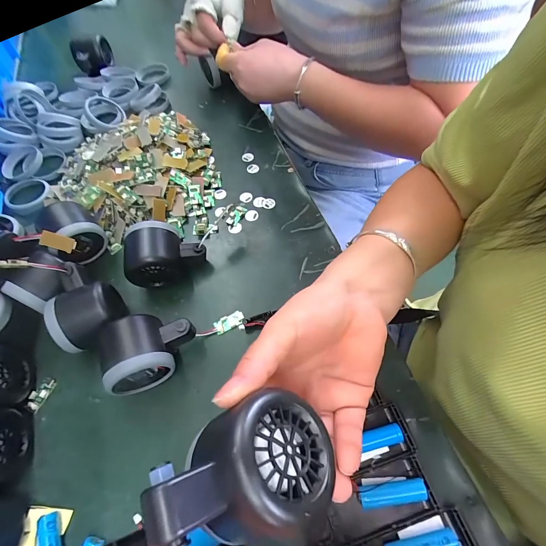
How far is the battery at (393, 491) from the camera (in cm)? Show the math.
Edge pixels: (359, 499), (427, 489)
Actual size: about 5.3 cm
Size in pixels = sqrt((427 - 359)^2 + (499 - 489)^2) = 69 px
Focal length: about 310 px
Depth = focal length * actual size / size in pixels = 310 * 5.3 / 69 = 23.8 cm
